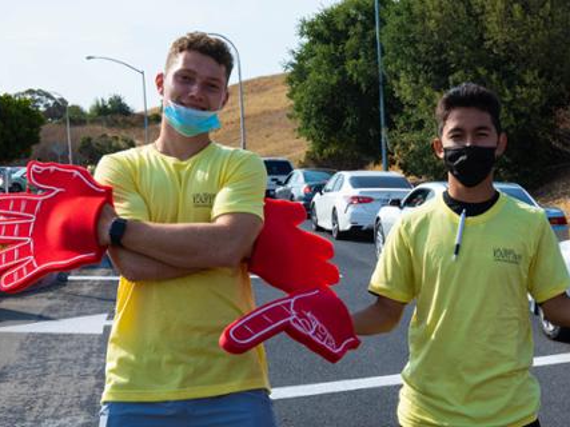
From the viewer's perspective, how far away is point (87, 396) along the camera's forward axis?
575 cm

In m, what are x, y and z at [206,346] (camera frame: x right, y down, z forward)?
(-0.25, 0.42, 2.50)

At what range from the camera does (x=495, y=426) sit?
7.89 ft

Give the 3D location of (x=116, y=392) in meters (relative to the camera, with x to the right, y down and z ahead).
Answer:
(-0.52, 0.56, 2.51)

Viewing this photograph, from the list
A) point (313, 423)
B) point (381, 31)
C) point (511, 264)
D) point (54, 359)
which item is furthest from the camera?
point (381, 31)

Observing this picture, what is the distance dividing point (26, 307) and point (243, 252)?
7.71 metres

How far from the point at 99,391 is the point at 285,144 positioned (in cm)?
7069

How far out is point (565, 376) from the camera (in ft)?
19.8

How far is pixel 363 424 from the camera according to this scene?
4988mm

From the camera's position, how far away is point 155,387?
8.15ft

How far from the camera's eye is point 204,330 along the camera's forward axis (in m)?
2.49

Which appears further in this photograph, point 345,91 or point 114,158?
point 345,91

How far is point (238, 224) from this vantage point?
2.53m

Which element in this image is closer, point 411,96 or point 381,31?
point 411,96

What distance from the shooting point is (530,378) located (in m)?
2.55

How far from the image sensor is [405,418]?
257cm

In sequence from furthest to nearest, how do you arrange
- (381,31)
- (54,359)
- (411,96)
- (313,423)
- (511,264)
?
(381,31), (411,96), (54,359), (313,423), (511,264)

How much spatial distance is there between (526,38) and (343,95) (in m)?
15.5

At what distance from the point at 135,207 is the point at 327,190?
15.2m

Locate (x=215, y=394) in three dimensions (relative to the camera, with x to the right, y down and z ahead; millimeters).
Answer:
(-216, 564, 2489)

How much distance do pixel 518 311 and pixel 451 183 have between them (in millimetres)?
481

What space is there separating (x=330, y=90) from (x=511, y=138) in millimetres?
15026
